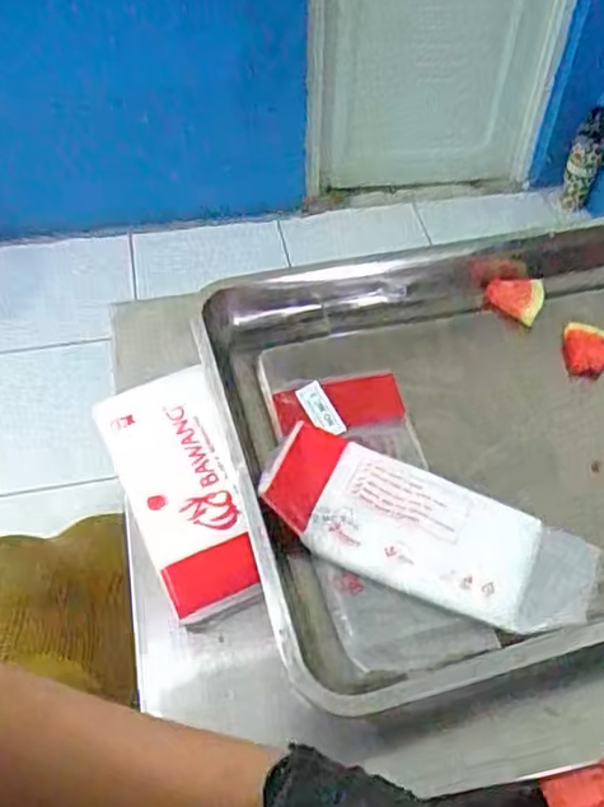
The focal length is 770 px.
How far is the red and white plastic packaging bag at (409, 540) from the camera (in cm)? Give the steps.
Endpoints: (262, 473), (590, 607)
Real size ≈ 26.9 cm
Size in pixels = √((590 − 262)² + (607 − 473)²) = 354 px
Depth = focal length × real size ÷ size in pixels = 770 × 26.9 ÷ 354 = 58.5 cm
